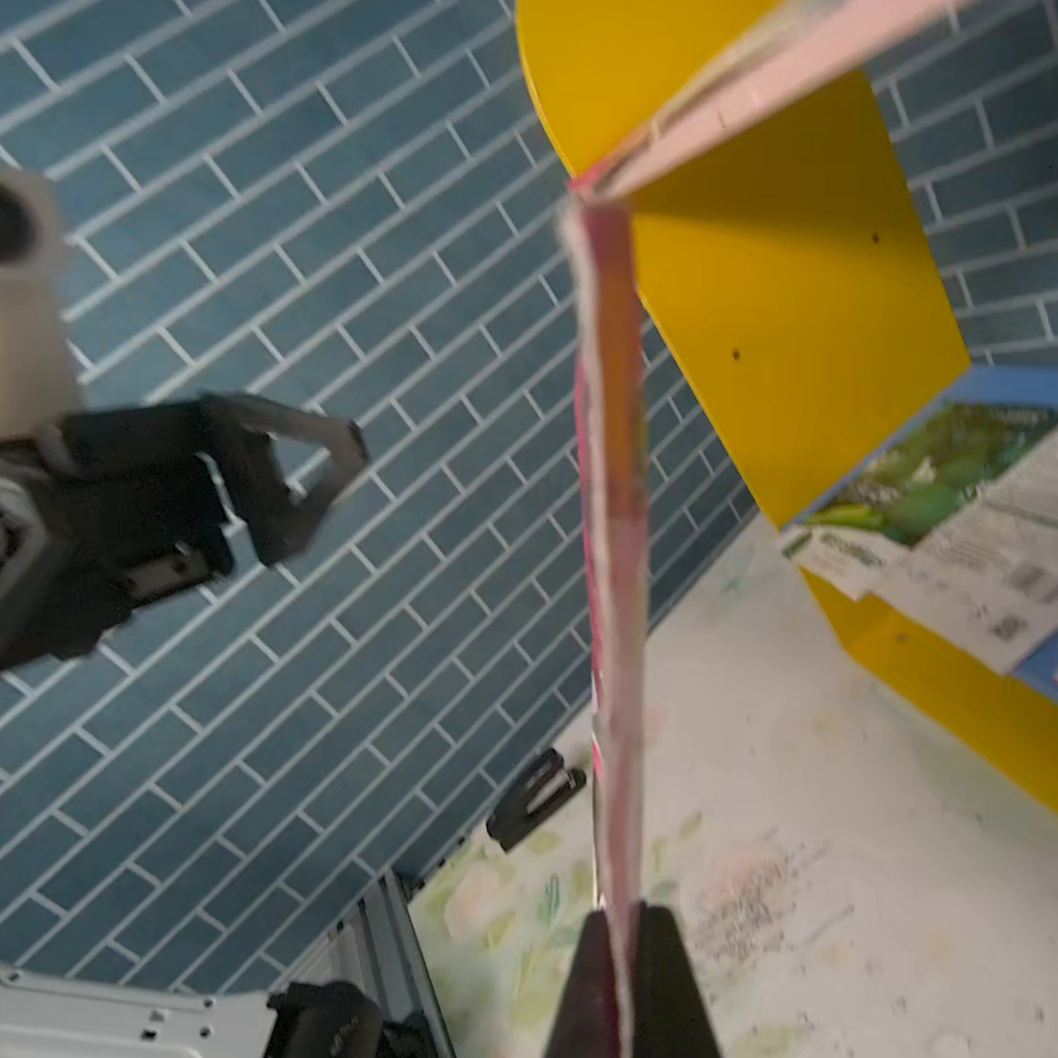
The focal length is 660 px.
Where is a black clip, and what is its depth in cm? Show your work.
Location: (529, 802)
Endpoints: (490, 836), (566, 766)
Size in the image = √((566 − 490)² + (836 − 766)²) = 103 px
True size ≈ 9.8 cm
Distance = focal length × true size ÷ size in the image = 660 × 9.8 ÷ 103 = 62.8 cm
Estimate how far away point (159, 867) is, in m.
0.656
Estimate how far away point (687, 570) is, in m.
0.897
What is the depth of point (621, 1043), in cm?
7.1
